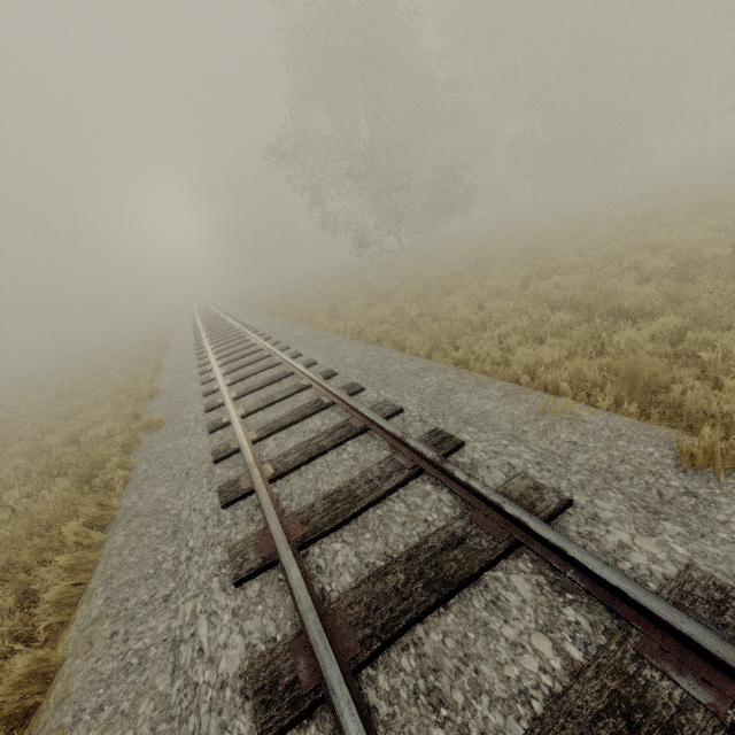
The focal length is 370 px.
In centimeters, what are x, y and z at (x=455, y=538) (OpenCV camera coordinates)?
(66, 129, 278)

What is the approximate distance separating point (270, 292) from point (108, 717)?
34393mm

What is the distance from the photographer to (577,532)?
2588 mm

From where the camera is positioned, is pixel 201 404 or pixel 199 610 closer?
pixel 199 610

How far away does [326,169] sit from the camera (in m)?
28.5

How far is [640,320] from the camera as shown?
20.4 ft

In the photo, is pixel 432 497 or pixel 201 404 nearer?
pixel 432 497

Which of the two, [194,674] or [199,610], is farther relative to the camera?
[199,610]

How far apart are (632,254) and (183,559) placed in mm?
10820

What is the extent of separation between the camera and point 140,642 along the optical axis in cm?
302

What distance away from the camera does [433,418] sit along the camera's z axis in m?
4.59

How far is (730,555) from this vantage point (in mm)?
2180

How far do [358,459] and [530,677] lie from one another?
2560 millimetres

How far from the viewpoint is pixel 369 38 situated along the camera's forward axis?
20625mm

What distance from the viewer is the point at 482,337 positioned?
7.65m

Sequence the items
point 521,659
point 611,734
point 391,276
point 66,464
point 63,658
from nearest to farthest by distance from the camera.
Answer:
point 611,734, point 521,659, point 63,658, point 66,464, point 391,276

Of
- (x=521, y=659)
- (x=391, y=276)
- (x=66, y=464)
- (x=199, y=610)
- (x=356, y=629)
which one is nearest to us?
(x=521, y=659)

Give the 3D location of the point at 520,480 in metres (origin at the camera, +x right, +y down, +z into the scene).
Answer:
(1.30, 0.96, 3.11)

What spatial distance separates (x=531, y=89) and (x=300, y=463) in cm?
3287
